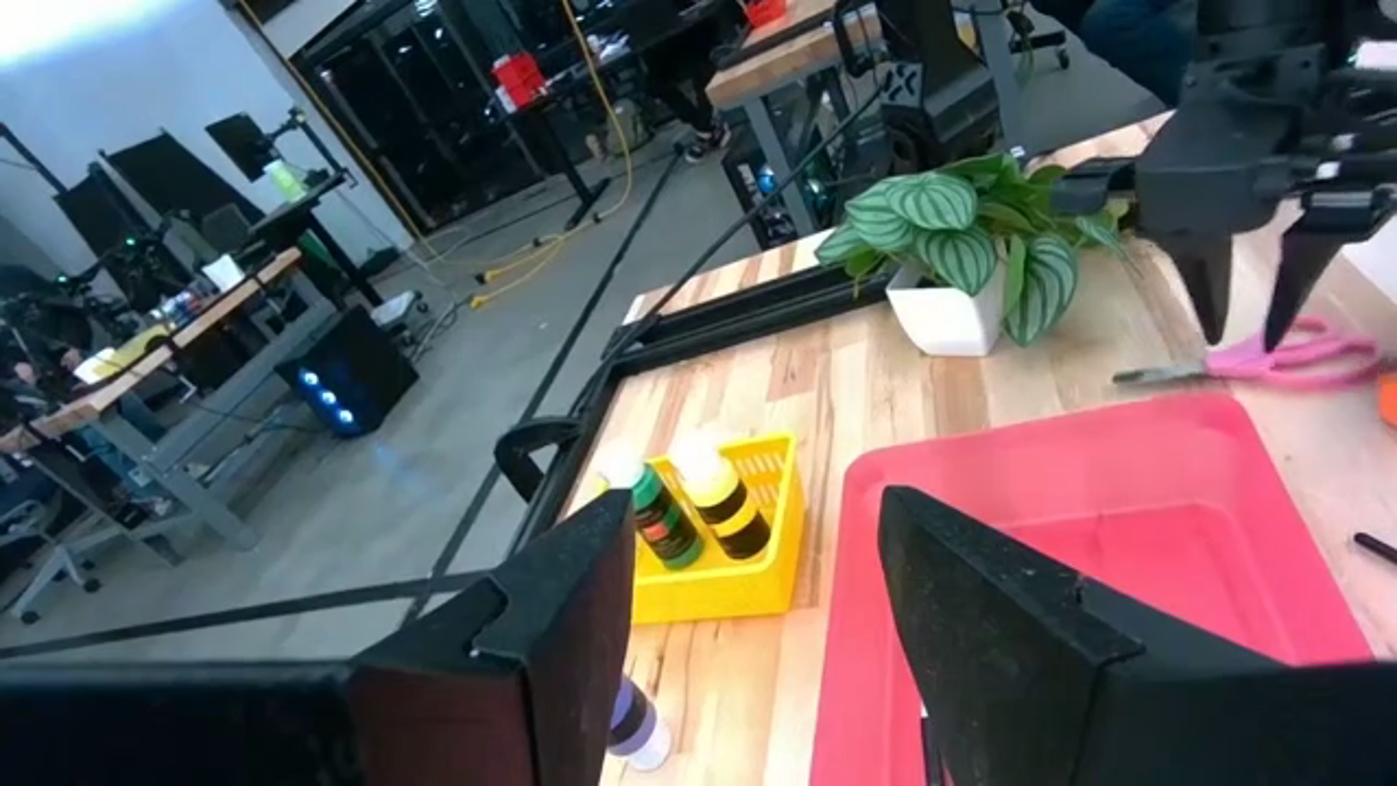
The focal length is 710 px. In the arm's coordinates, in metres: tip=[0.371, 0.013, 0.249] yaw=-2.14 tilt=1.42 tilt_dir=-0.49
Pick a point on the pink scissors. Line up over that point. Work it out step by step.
Pink scissors: pixel (1308, 348)
Where the gripper would land: below the image
Error right in the image ≈ 0.253 m
Error up in the image ≈ 0.275 m
Image right, in the arm's axes = (cos(yaw), sin(yaw)) = (cos(-2.14), sin(-2.14)) = (-0.539, -0.842)
Image up, in the arm's axes = (-sin(yaw), cos(yaw)) = (0.842, -0.539)
Move = error right × image right + error up × image up = 0.253 × (-0.539, -0.842) + 0.275 × (0.842, -0.539) = (0.095, -0.361) m
New position = tip + move = (0.371, 0.013) + (0.095, -0.361) = (0.466, -0.348) m
Length of the move = √(0.095² + (-0.361)²) = 0.373 m
Lined up already (within 0.02 m)? 0.373 ≥ 0.02, so no
